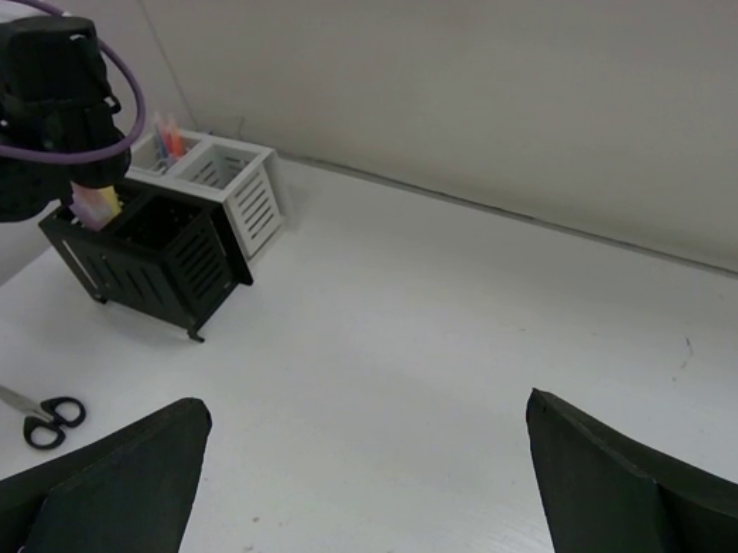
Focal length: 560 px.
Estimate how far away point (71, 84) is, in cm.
40.1
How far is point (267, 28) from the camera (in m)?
0.759
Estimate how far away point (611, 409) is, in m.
0.550
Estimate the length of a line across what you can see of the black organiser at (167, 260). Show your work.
True size: about 14.7 cm
Edge pixels: (125, 304), (170, 191)
Size in pixels = sqrt((170 - 125)^2 + (304 - 191)^2) = 122 px
